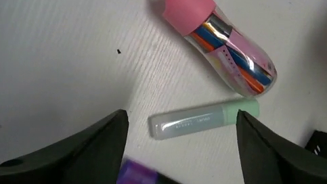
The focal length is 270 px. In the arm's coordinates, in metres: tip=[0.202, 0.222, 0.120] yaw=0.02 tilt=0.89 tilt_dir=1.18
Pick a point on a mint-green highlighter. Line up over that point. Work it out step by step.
Mint-green highlighter: at (202, 118)
Spot straight below the gripper: (134, 94)
Error right in the image ≈ 0.065 m
Error up in the image ≈ -0.025 m
Image right, in the arm's axes = (cos(yaw), sin(yaw)) = (cos(0.02), sin(0.02)) = (1.000, 0.020)
Image up, in the arm's axes = (-sin(yaw), cos(yaw)) = (-0.020, 1.000)
Move = error right × image right + error up × image up = 0.065 × (1.000, 0.020) + (-0.025) × (-0.020, 1.000) = (0.066, -0.024) m
New position = tip + move = (0.202, 0.222) + (0.066, -0.024) = (0.268, 0.198) m
Length of the move = √(0.066² + (-0.024)²) = 0.070 m
Lined up before moving (within 0.02 m)? 0.070 ≥ 0.02, so no
